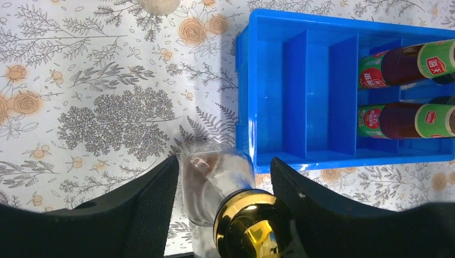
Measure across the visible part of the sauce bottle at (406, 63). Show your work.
Actual size ≈ 4.5 cm
Edge pixels: (404, 47), (409, 83)
Apparent size = sqrt((409 - 404)^2 + (83 - 47)^2) = 36 px
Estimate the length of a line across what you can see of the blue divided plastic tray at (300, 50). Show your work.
Actual size ≈ 19.5 cm
Edge pixels: (345, 19), (345, 166)
Apparent size = 166 - 19 = 147 px
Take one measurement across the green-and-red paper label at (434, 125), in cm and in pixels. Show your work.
Actual size ≈ 3.8 cm
Edge pixels: (434, 104), (434, 137)
Apparent size = 137 - 104 = 33 px
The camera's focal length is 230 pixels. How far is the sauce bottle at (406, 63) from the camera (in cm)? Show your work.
Distance = focal length * actual size / apparent size = 230 * 4.5 / 36 = 28.8 cm
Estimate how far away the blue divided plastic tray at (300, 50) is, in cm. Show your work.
Distance = focal length * actual size / apparent size = 230 * 19.5 / 147 = 30.5 cm
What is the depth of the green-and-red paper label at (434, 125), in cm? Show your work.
Distance = focal length * actual size / apparent size = 230 * 3.8 / 33 = 26.5 cm
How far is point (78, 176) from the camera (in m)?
0.314
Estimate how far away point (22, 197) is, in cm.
29.9
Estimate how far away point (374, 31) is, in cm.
32.0
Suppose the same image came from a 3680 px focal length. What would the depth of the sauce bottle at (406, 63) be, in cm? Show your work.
Distance = focal length * actual size / apparent size = 3680 * 4.5 / 36 = 460.0 cm
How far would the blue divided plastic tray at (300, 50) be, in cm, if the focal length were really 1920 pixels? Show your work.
Distance = focal length * actual size / apparent size = 1920 * 19.5 / 147 = 254.7 cm
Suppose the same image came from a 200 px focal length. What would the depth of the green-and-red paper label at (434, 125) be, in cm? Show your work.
Distance = focal length * actual size / apparent size = 200 * 3.8 / 33 = 23.0 cm
